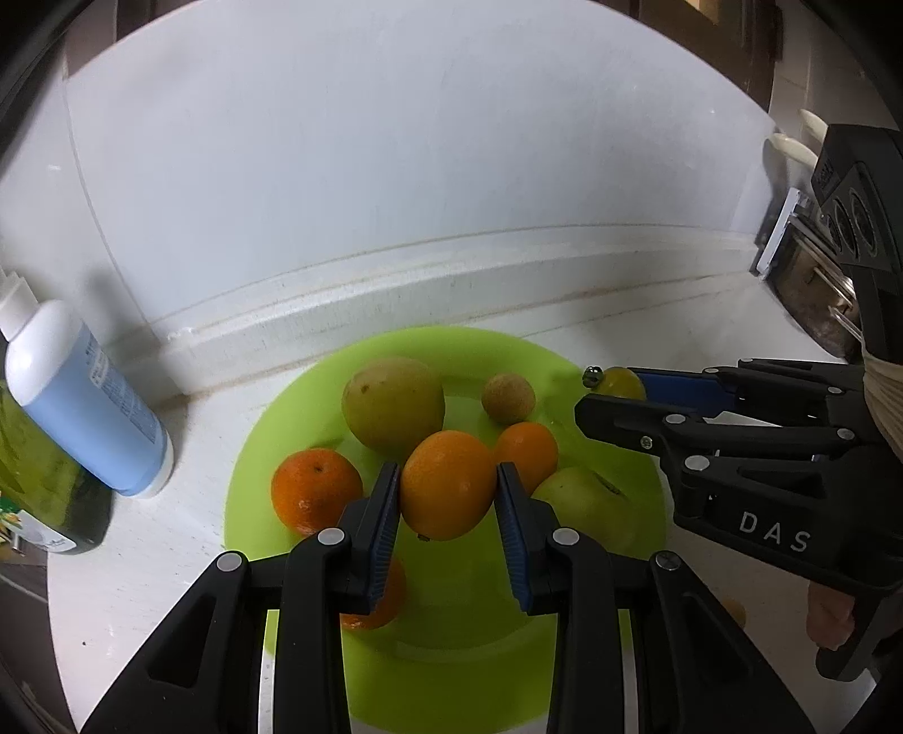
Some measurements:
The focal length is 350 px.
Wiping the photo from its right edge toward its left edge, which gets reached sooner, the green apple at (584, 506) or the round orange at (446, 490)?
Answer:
the green apple
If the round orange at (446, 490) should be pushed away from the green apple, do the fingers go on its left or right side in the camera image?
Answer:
right
